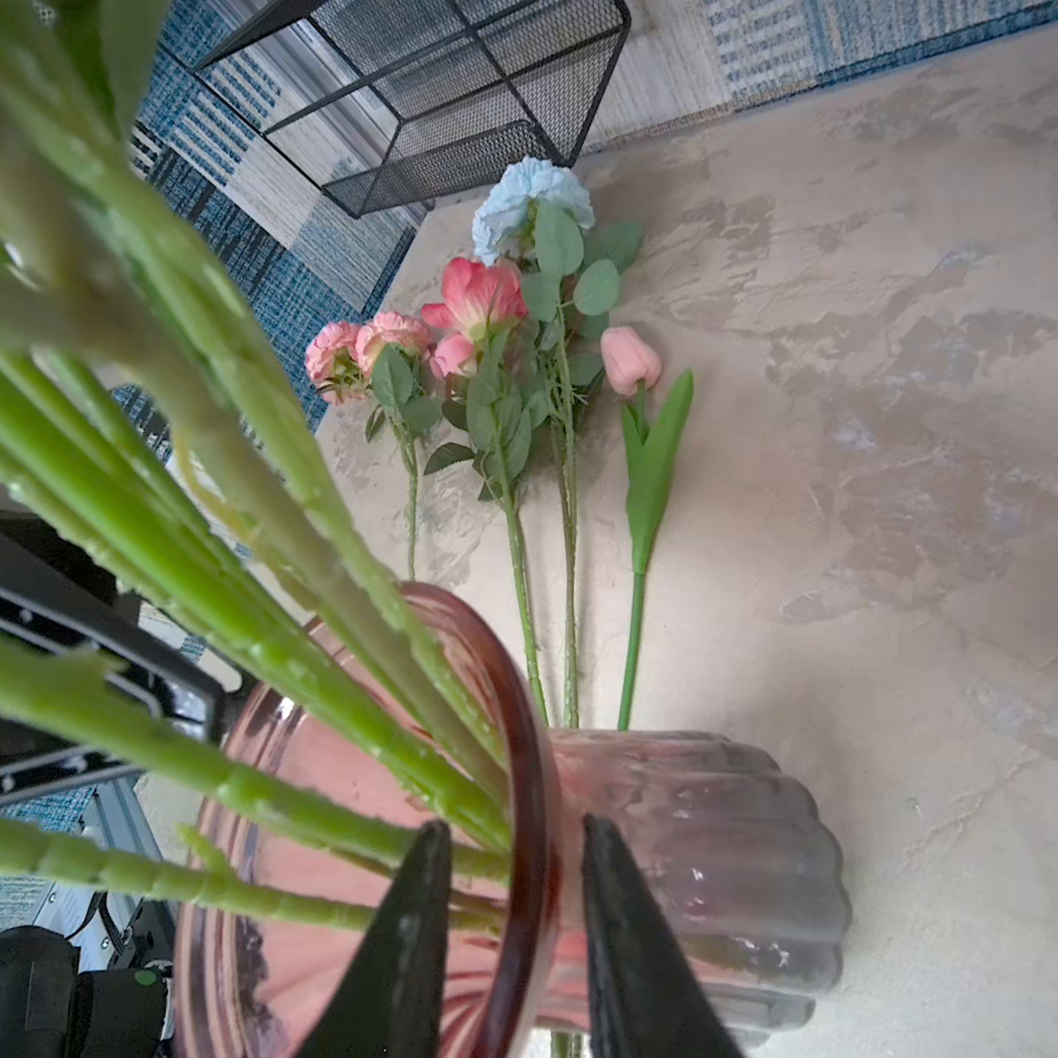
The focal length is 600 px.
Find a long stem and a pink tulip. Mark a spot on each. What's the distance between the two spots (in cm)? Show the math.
Long stem: pixel (626, 707), depth ≈ 32.4 cm
Pink tulip: pixel (631, 361), depth ≈ 38.9 cm
Difference across the image ≈ 19.2 cm
Depth difference = 38.9 − 32.4 = 6.5 cm
Total distance = √(difference across the image² + depth difference²) = √(19.2² + 6.5²) = 20.3 cm
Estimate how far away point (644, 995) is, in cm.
6.2
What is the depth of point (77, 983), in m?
0.409
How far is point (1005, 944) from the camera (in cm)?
20.6
